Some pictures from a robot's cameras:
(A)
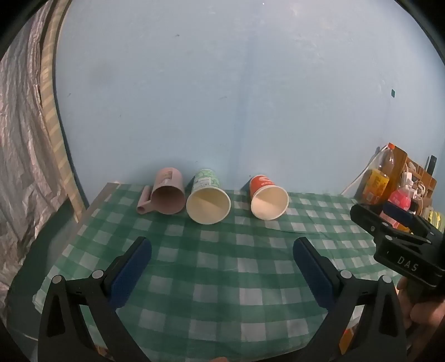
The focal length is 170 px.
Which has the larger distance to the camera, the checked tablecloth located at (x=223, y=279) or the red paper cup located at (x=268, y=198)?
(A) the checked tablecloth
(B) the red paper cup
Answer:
(B) the red paper cup
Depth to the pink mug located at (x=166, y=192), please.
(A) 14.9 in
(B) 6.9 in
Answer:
(A) 14.9 in
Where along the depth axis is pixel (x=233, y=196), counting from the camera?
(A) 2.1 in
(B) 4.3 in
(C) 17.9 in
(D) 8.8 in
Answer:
(C) 17.9 in
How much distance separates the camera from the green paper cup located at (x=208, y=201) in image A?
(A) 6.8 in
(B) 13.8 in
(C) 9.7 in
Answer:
(B) 13.8 in
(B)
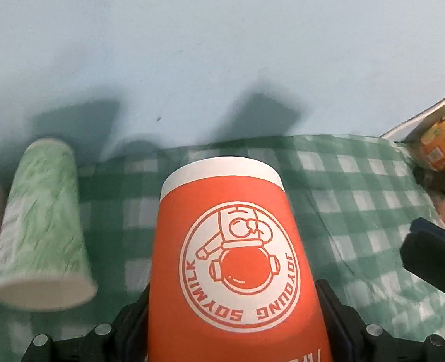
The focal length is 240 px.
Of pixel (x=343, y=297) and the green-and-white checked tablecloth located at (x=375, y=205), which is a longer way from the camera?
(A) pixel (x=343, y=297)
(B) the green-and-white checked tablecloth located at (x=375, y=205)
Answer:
(B) the green-and-white checked tablecloth located at (x=375, y=205)
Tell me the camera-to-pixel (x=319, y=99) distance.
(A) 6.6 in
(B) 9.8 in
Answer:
(B) 9.8 in
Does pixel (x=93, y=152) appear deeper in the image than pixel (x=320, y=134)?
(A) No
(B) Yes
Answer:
(A) No
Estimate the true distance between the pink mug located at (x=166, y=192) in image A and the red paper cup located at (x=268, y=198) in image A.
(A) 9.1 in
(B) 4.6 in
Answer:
(A) 9.1 in
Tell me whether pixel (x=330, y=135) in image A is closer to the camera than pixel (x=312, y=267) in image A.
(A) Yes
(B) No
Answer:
(B) No
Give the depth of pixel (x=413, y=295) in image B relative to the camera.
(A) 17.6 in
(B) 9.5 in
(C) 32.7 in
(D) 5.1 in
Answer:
(B) 9.5 in
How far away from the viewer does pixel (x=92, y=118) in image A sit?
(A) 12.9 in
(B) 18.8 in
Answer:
(A) 12.9 in
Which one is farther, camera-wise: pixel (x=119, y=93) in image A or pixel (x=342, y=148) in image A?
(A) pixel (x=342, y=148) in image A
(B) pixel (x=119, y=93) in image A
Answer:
(A) pixel (x=342, y=148) in image A
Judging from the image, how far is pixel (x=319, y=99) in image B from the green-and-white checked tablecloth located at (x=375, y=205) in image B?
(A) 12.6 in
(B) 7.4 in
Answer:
(B) 7.4 in
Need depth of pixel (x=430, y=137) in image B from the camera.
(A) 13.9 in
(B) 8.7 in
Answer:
(A) 13.9 in
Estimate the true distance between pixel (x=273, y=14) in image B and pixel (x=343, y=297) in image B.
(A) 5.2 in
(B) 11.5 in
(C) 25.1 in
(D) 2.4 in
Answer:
(B) 11.5 in
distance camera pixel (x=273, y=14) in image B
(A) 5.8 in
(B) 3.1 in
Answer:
(A) 5.8 in
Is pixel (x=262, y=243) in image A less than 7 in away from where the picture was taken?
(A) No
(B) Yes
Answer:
(A) No
